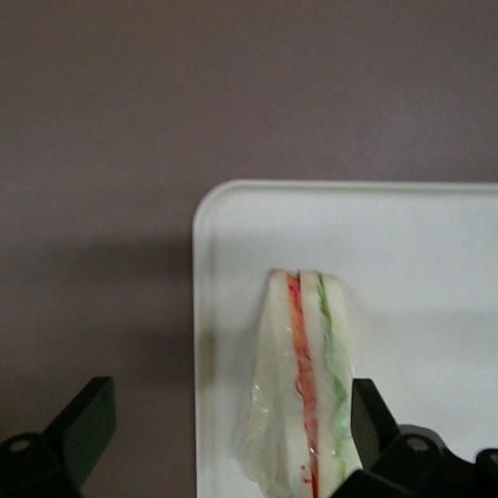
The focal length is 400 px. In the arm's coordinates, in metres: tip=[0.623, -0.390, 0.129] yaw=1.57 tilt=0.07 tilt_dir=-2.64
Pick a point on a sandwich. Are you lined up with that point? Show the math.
Sandwich: at (305, 385)
Where the gripper would land: (254, 310)
Offset right in the image ≈ 0.032 m
Offset up in the image ≈ -0.032 m
Image right, in the arm's axes = (cos(yaw), sin(yaw)) = (cos(1.57), sin(1.57)) = (0.001, 1.000)
Image up, in the arm's axes = (-sin(yaw), cos(yaw)) = (-1.000, 0.001)
Move = offset right · image right + offset up · image up = 0.032 · (0.001, 1.000) + (-0.032) · (-1.000, 0.001) = (0.032, 0.032) m
Goal = tip + move = (0.623, -0.390) + (0.032, 0.032) = (0.655, -0.358) m
Length of the move = √(0.032² + 0.032²) = 0.045 m
Lined up (within 0.02 m)? 0.045 ≥ 0.02, so no
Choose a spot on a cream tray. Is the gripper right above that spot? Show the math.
Cream tray: at (450, 260)
Where the gripper would land: (254, 310)
Offset right in the image ≈ 0.137 m
Offset up in the image ≈ 0.035 m
Image right, in the arm's axes = (cos(yaw), sin(yaw)) = (cos(1.57), sin(1.57)) = (0.001, 1.000)
Image up, in the arm's axes = (-sin(yaw), cos(yaw)) = (-1.000, 0.001)
Move = offset right · image right + offset up · image up = 0.137 · (0.001, 1.000) + 0.035 · (-1.000, 0.001) = (-0.035, 0.137) m
Goal = tip + move = (0.623, -0.390) + (-0.035, 0.137) = (0.588, -0.253) m
Length of the move = √((-0.035)² + 0.137²) = 0.141 m
Lined up (within 0.02 m)? 0.141 ≥ 0.02, so no
